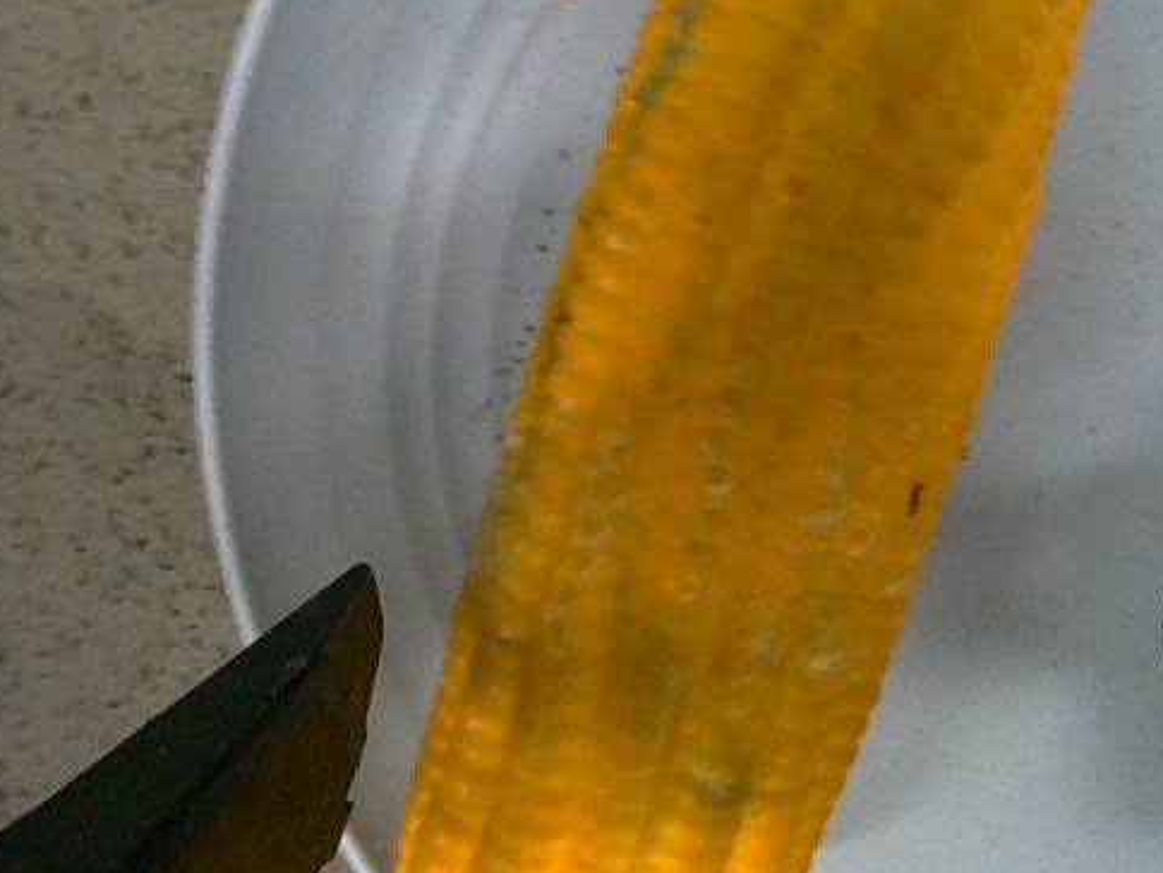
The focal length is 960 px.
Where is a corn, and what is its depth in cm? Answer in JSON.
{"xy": [778, 298], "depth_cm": 8.7}
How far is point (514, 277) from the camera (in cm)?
13.7
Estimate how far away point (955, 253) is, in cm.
8.8
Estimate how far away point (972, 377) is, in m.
0.09
